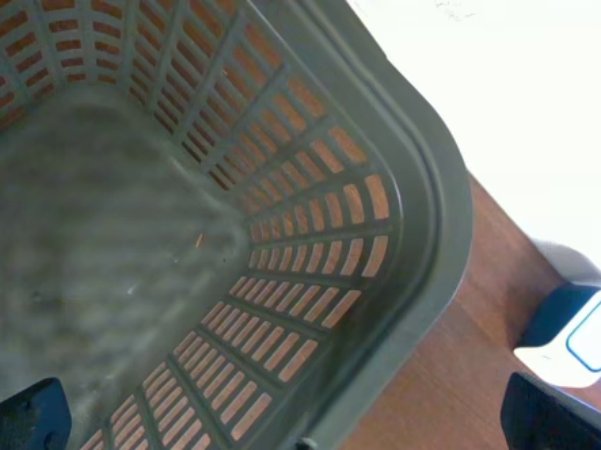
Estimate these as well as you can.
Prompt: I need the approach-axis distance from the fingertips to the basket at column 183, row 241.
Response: To be level with the basket at column 183, row 241, the gripper must still advance 309 millimeters.

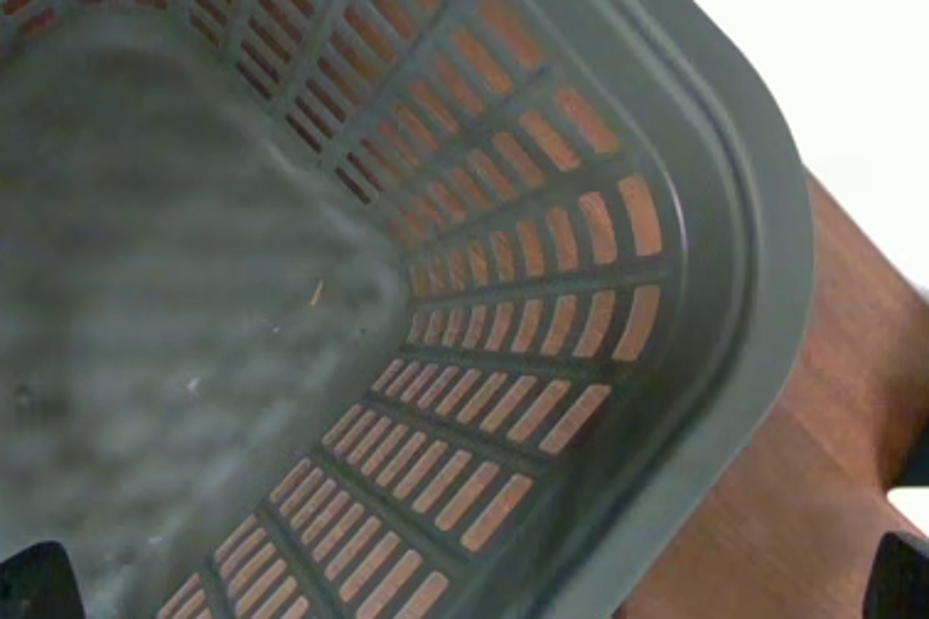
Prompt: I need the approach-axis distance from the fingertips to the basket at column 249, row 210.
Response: To be level with the basket at column 249, row 210, the gripper must still advance 325 millimeters.

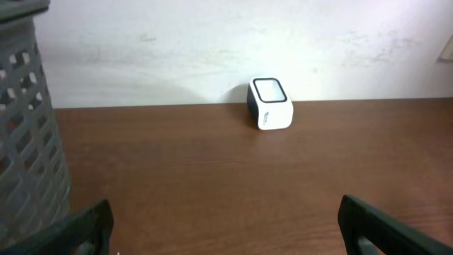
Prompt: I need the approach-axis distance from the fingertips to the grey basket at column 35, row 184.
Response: To be level with the grey basket at column 35, row 184, the gripper must still advance 112 millimeters.

